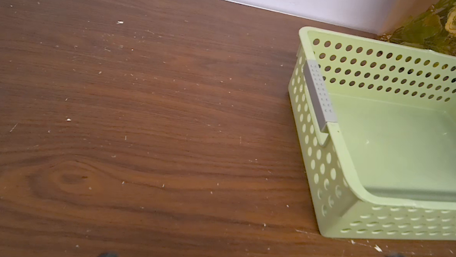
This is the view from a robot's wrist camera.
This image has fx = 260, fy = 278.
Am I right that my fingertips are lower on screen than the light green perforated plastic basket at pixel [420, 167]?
Yes.
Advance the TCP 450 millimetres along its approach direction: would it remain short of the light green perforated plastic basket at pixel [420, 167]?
No.
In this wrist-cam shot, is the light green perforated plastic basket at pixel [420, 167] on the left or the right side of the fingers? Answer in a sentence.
The light green perforated plastic basket at pixel [420, 167] is positioned to the gripper's right.
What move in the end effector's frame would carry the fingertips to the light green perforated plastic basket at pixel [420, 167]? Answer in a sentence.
The fingertips will meet the light green perforated plastic basket at pixel [420, 167] after a gripper-frame move of 206 millimetres right, 116 millimetres down and 191 millimetres forward.
